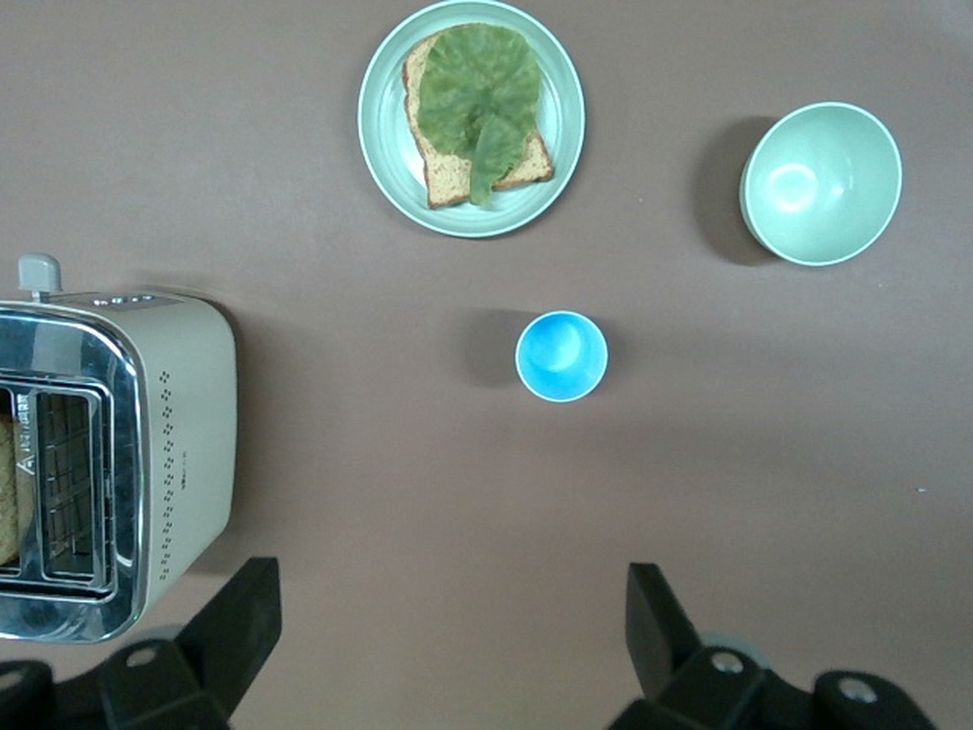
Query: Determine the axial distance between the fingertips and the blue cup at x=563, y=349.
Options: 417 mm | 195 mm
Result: 417 mm
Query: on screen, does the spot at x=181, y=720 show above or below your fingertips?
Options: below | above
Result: below
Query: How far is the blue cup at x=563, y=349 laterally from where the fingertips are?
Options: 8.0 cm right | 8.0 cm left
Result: 8.0 cm right
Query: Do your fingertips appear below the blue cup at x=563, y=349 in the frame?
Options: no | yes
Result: yes
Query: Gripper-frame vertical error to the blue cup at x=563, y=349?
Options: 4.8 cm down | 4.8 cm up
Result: 4.8 cm up
